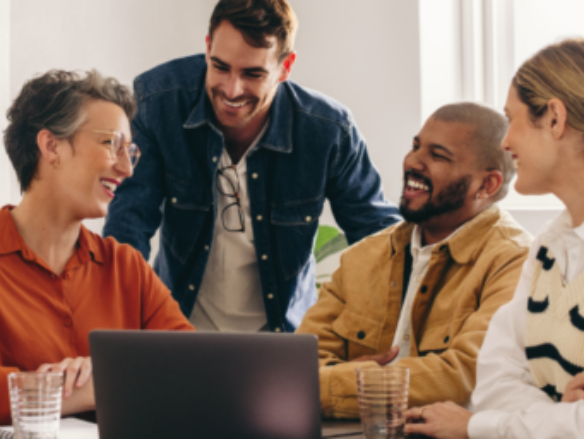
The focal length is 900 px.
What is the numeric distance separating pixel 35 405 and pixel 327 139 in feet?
4.92

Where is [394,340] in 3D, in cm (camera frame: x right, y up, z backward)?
(22, -27, -203)

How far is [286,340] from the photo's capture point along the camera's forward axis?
3.56ft

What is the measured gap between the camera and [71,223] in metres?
1.82

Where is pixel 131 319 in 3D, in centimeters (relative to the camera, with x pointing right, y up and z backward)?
(-34, -21, -186)

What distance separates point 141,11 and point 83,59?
1.12 ft

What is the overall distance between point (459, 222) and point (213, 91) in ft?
2.26

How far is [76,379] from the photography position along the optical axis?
151 centimetres

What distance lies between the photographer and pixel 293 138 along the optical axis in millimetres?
2472

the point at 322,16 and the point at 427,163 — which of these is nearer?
the point at 427,163

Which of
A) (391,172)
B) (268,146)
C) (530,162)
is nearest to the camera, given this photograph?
(530,162)

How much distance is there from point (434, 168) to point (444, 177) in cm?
3

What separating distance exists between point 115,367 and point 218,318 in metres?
1.38

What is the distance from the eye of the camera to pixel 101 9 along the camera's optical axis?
3.62 m

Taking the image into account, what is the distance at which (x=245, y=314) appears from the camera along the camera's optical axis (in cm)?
251

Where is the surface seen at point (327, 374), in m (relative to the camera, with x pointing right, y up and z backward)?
(0.06, -0.27, -1.60)

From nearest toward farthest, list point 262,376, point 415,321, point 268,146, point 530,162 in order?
point 262,376
point 530,162
point 415,321
point 268,146

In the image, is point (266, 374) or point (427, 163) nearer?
point (266, 374)

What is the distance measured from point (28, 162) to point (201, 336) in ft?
2.86

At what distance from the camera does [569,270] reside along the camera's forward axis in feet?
4.87

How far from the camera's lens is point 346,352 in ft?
6.76

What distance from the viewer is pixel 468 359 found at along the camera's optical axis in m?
1.72

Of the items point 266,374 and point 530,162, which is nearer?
point 266,374
